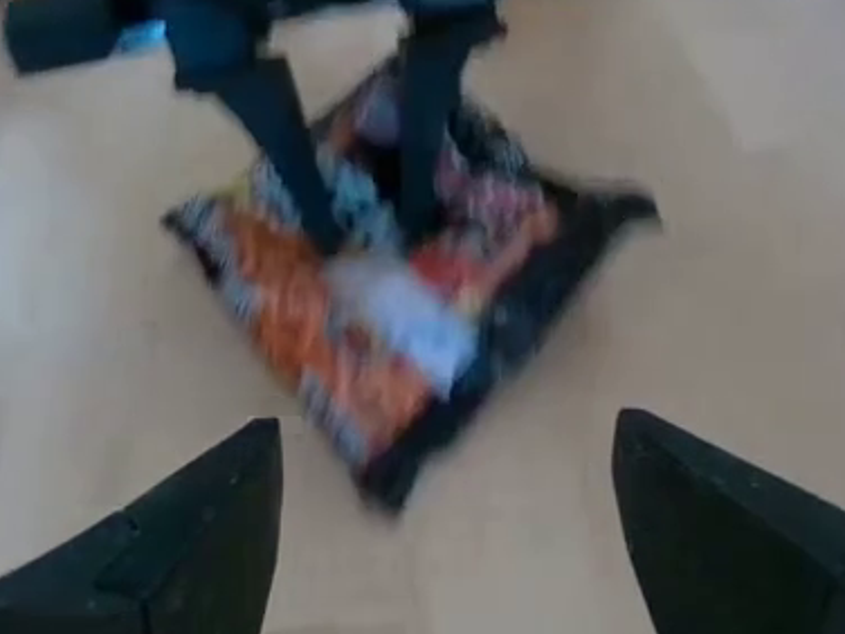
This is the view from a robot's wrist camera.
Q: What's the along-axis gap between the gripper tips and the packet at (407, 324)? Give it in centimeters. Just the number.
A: 11.6
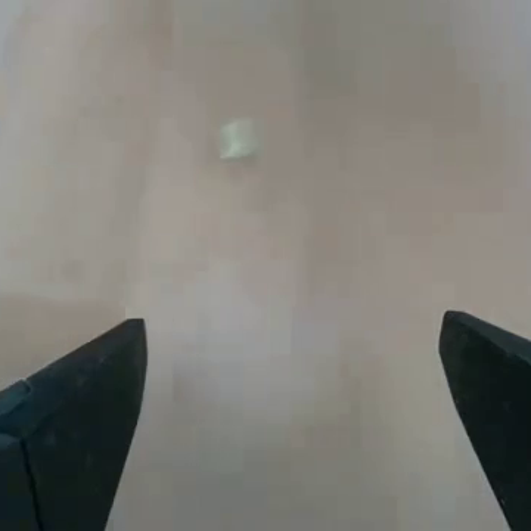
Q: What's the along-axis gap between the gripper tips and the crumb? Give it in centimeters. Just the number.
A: 4.8
